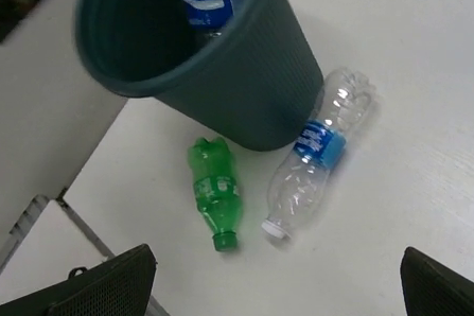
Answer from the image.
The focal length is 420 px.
- width check, the bottle at (x=347, y=95) vs 0.9 in: is it wider
Reply YES or NO.
- YES
- Need the bottle at (x=347, y=95)'s length.
- 8.9 in
